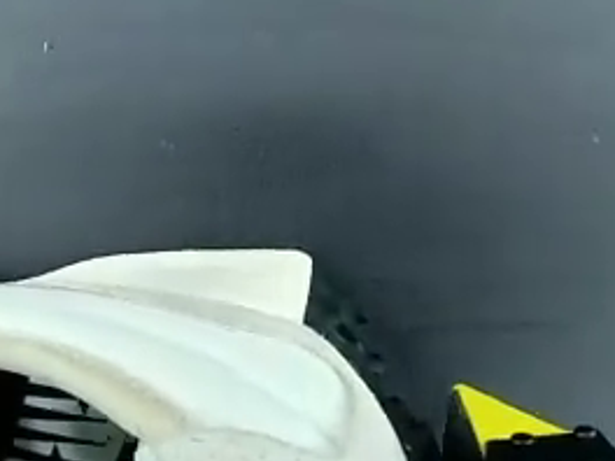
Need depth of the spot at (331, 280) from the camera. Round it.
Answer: Estimated at 14 centimetres.
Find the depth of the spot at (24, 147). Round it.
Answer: It's roughly 15 centimetres from the lens.
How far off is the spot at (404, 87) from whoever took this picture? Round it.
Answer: Around 15 centimetres.
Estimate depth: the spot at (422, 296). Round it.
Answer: That's 14 centimetres.
